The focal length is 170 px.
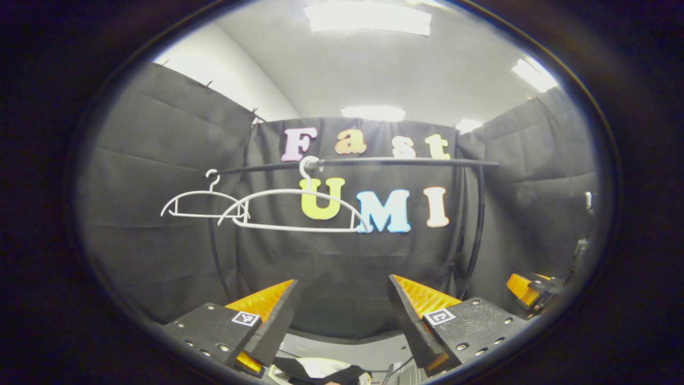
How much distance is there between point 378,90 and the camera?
207.7cm

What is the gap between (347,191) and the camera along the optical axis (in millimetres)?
1192

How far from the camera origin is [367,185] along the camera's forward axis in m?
1.161

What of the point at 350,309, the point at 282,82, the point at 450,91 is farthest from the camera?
the point at 282,82

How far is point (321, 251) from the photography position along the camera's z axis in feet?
3.673

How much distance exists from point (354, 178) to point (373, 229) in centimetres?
41.8

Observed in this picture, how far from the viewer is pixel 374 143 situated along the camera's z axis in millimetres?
1192

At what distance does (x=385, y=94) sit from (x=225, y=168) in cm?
243.7

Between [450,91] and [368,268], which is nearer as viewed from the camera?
[368,268]

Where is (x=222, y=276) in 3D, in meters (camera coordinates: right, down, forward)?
(-0.573, 0.446, 0.583)

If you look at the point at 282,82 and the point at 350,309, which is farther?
the point at 282,82

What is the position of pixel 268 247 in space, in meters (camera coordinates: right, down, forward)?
(-0.536, 0.448, 1.127)

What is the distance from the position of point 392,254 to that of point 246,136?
1.611 m

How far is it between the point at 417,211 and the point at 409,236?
19.8cm

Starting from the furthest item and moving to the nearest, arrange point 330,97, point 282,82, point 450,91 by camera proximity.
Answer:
point 330,97 > point 282,82 > point 450,91

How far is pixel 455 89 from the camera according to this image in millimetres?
1532

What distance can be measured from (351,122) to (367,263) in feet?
3.992

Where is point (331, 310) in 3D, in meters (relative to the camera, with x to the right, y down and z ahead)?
(-0.071, 1.005, 1.015)

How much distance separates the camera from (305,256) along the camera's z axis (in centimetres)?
111.6

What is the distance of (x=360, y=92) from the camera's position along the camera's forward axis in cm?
220.0

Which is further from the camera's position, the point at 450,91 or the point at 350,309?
the point at 450,91

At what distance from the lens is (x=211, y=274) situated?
0.803 m

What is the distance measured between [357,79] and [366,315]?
9.889 ft
